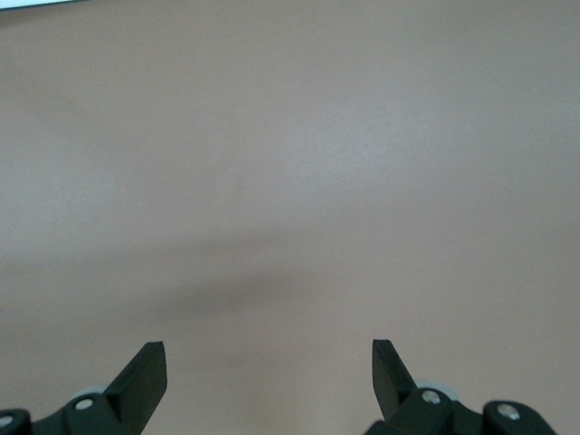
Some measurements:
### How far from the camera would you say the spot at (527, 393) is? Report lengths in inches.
It's roughly 25.2 inches from the lens.

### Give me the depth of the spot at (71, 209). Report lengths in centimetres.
Around 64.5 centimetres.

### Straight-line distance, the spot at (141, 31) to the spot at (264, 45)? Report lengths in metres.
Just about 0.226 metres.

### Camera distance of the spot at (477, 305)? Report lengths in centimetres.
I'd estimate 63.3 centimetres.

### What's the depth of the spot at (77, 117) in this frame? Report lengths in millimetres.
It's 634 millimetres away.

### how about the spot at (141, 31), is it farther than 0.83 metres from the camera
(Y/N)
N

